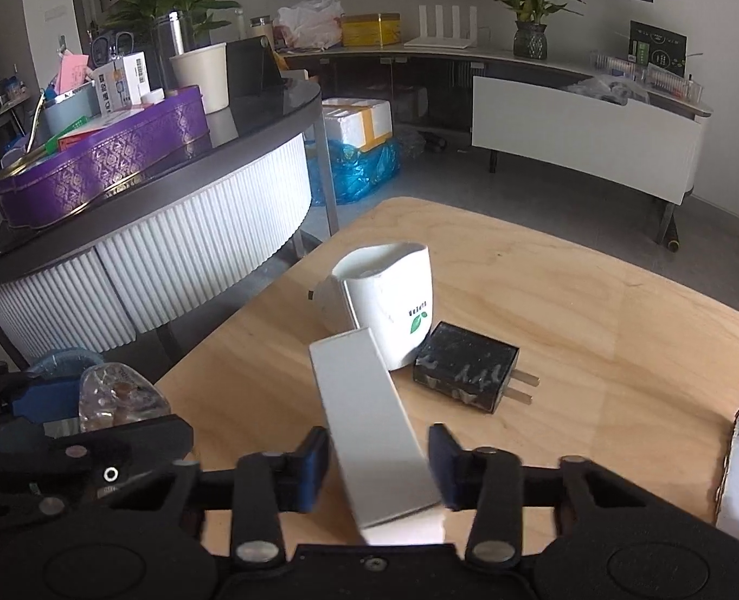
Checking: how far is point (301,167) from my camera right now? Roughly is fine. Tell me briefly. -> I'd estimate 628 millimeters.
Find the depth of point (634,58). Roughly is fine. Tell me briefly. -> Depth: 890 millimeters.
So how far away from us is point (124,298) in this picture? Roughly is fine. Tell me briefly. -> It's 435 millimeters away.
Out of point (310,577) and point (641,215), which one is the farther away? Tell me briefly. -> I think point (641,215).
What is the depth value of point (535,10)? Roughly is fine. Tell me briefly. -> Somewhere near 874 millimeters.
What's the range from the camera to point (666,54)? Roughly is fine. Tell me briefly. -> That's 799 millimeters.
